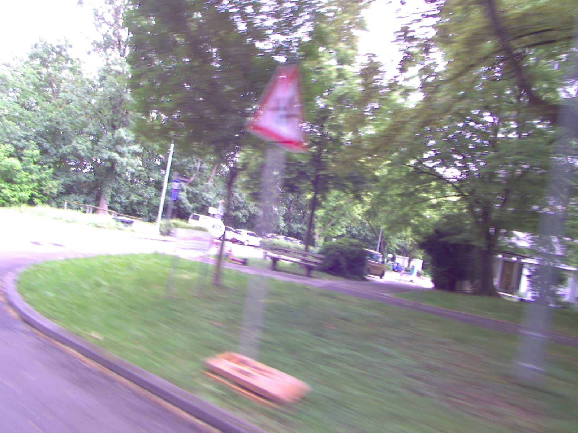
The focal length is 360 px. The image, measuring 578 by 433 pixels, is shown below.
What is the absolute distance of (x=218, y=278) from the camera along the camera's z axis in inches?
326

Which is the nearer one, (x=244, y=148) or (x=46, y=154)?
(x=244, y=148)

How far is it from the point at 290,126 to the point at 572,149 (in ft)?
11.0

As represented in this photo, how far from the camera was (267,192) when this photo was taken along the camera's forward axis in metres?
17.1

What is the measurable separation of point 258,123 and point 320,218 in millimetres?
34999

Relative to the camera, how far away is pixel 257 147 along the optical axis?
27.8 feet

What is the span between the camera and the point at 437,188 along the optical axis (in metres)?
21.2

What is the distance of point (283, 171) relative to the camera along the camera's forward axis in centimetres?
1626

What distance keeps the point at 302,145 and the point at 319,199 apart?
14588 millimetres

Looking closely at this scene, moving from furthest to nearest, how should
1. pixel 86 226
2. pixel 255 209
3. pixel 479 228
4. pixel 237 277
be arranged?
pixel 255 209 > pixel 86 226 > pixel 479 228 > pixel 237 277

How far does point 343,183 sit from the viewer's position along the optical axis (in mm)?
15091

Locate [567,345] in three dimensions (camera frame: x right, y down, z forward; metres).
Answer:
(5.73, 2.57, 7.63)

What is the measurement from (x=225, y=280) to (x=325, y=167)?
7509 millimetres

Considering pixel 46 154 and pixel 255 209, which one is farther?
pixel 255 209

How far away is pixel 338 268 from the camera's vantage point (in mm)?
17473

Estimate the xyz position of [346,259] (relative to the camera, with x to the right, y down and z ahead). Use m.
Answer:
(2.86, 2.06, 17.97)

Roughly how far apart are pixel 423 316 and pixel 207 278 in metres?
5.29

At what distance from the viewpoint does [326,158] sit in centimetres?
1529

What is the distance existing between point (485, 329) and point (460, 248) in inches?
600

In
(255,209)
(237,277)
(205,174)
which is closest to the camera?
(237,277)

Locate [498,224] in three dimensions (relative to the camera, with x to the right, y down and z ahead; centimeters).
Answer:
(983, 36, 1736)

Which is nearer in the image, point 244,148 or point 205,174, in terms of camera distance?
point 244,148

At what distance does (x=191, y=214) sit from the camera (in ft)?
125
